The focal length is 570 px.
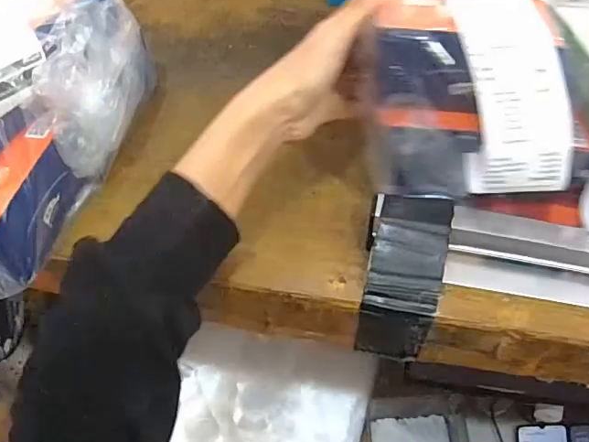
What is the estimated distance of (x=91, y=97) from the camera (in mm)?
373

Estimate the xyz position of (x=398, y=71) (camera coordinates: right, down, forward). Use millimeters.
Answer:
(61, -89, 322)

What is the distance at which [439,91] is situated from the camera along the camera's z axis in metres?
0.322

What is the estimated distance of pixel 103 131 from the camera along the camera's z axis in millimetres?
386

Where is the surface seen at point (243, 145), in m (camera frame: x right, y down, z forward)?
(-0.028, -0.042, 0.312)

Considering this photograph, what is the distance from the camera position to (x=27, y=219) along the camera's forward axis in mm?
347

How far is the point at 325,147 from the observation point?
0.425 m

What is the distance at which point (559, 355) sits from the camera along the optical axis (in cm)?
33.7

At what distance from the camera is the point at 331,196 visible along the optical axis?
0.395 meters

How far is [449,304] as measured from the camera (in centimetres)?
33.3

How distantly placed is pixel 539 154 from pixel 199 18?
39.9cm

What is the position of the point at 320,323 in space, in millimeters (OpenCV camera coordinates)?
(17, 67, 367)

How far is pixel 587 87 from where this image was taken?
0.313 meters
